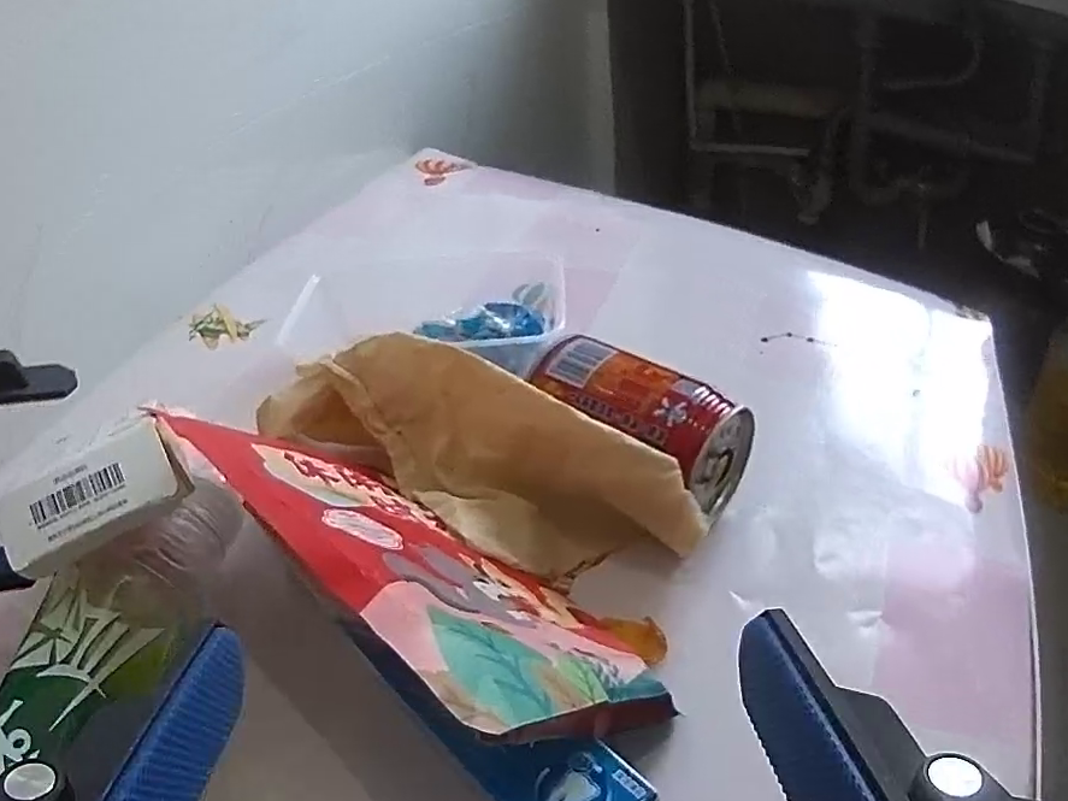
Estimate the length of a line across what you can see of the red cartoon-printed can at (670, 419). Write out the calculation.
Real span: about 10.2 cm
Opposite edges: (564, 340), (742, 473)
Span in pixels = sqrt((742 - 564)^2 + (473 - 340)^2) = 222 px
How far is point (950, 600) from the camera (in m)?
0.271
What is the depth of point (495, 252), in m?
0.562
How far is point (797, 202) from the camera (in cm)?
149.0
